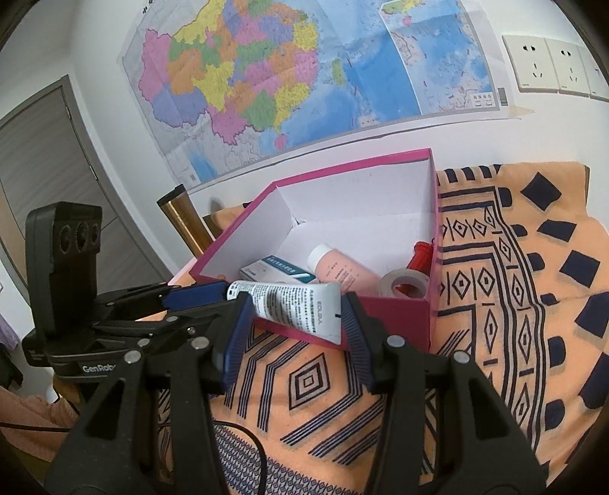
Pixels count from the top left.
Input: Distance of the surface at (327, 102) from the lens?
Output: 0.347 m.
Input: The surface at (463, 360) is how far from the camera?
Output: 0.059 m.
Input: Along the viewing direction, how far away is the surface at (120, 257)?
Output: 1.154 m.
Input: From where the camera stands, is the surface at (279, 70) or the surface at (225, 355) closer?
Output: The surface at (225, 355).
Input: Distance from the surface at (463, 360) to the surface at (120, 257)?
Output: 1.585 m.
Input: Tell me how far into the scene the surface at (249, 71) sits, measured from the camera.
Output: 0.367 m.
